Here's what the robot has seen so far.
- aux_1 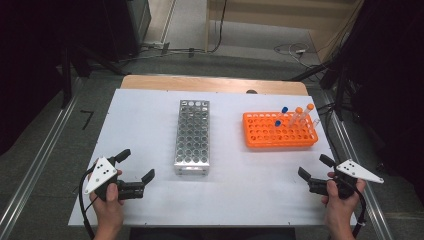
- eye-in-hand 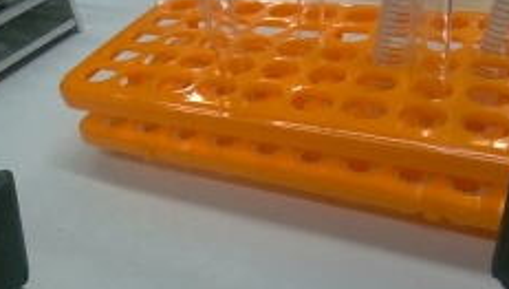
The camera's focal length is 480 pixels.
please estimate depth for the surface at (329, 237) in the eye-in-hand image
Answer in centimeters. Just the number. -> 20.8
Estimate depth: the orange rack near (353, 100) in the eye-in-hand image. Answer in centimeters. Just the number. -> 20.7
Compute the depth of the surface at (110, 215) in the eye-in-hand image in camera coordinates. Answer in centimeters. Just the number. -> 23.0
